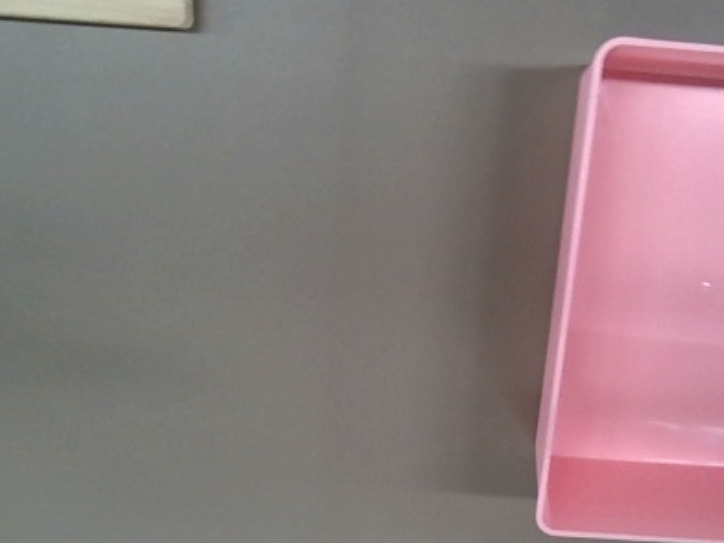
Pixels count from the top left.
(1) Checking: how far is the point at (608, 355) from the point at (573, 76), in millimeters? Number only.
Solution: 209
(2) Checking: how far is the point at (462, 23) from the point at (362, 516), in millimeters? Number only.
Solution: 394
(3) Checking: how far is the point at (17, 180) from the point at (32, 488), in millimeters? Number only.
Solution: 260
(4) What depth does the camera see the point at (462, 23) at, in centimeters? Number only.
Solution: 49.8
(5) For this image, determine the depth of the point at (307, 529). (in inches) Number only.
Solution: 23.8
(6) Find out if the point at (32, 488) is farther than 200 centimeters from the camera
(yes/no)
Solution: No.
